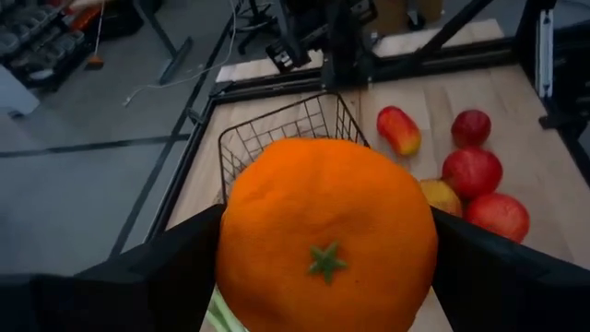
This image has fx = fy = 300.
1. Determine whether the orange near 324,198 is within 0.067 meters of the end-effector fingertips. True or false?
true
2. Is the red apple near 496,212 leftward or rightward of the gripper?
right
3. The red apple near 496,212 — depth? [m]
0.382 meters
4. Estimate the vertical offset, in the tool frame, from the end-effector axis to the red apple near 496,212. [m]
down by 0.128 meters
